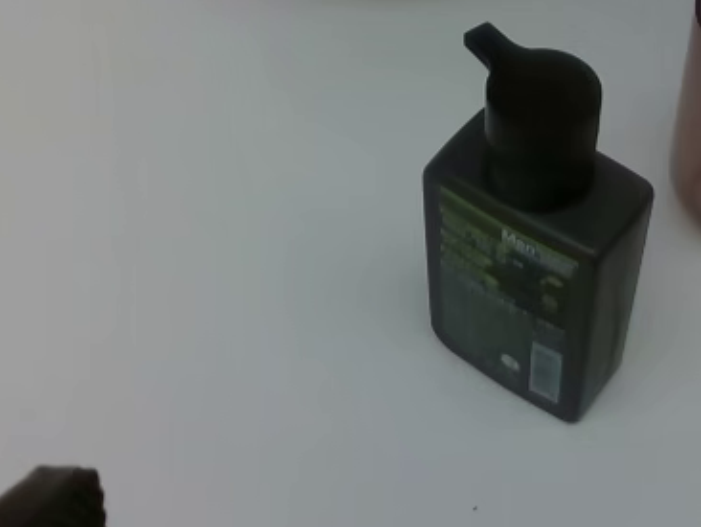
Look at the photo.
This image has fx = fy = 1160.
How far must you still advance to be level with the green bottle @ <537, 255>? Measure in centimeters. 19.7 cm
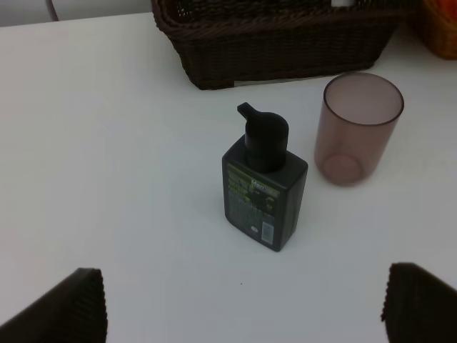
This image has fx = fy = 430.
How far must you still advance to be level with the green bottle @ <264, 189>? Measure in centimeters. 19.6 cm
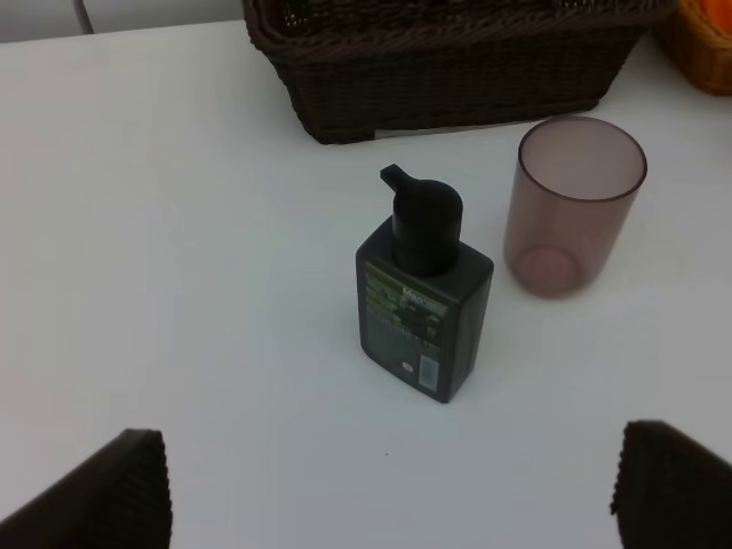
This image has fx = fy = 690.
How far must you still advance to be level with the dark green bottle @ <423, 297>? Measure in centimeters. 19.5 cm
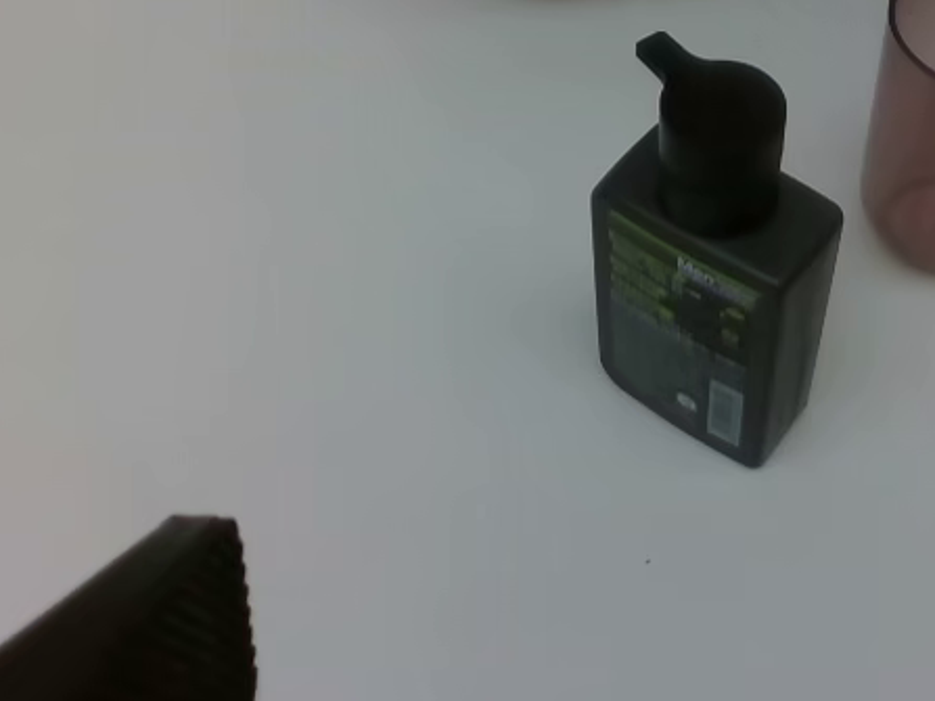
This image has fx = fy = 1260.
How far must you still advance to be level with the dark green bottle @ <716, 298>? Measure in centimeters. 19.9 cm
